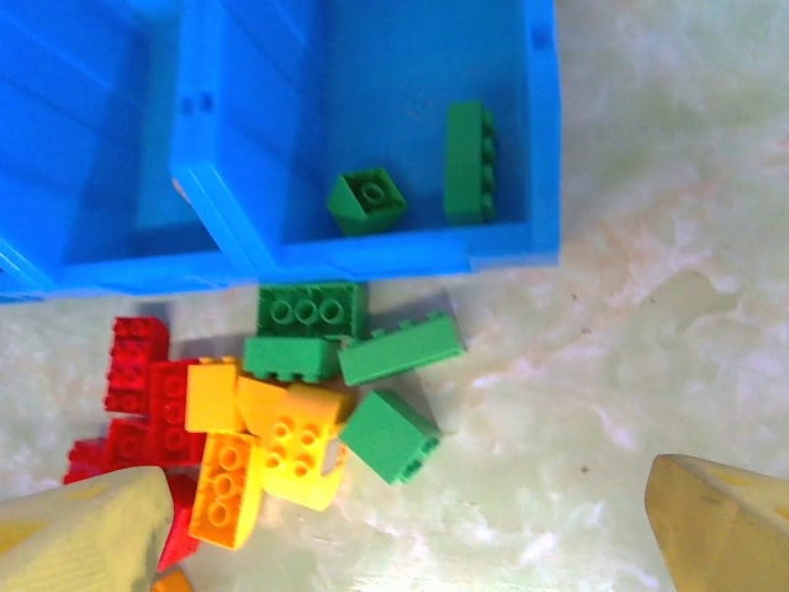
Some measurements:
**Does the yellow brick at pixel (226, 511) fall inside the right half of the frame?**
No

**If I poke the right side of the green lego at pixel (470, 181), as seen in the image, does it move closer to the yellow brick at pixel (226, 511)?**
Yes

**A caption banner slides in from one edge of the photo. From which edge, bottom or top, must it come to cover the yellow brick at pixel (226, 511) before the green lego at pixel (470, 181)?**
Bottom

